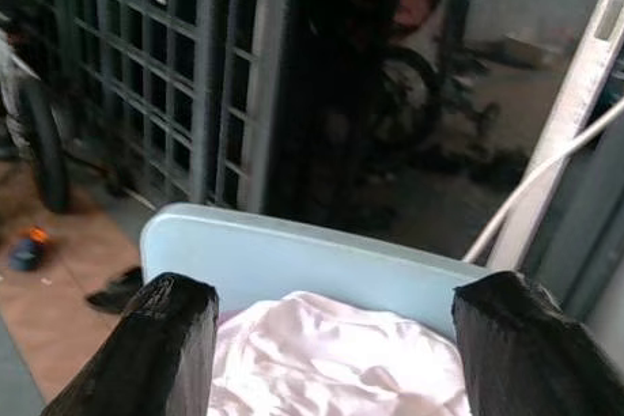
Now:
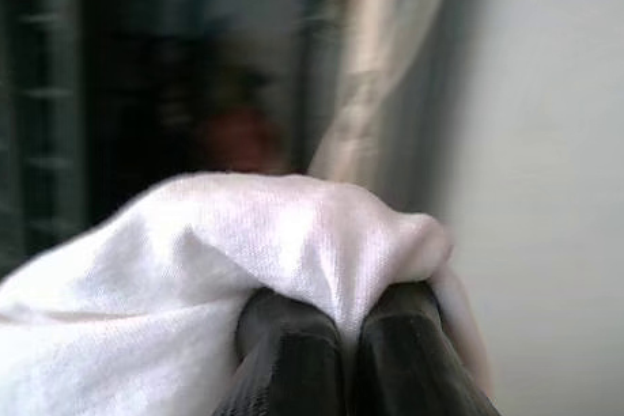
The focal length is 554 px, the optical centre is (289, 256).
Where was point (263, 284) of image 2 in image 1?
moved
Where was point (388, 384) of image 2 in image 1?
on the gripper
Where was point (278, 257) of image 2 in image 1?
moved
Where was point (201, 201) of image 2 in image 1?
moved
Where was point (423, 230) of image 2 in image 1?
moved
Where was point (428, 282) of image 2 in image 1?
on the gripper
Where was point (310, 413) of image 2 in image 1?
on the gripper
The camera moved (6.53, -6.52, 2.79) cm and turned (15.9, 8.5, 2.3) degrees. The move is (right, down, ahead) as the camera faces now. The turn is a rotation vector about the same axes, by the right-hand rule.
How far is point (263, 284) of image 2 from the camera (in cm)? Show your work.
In image 1: it moved, so can't triangulate
Depth by eye ≈ 8.8 cm
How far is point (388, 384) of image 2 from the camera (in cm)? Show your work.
In image 1: it moves with the camera, so can't triangulate
Depth by eye ≈ 6.6 cm
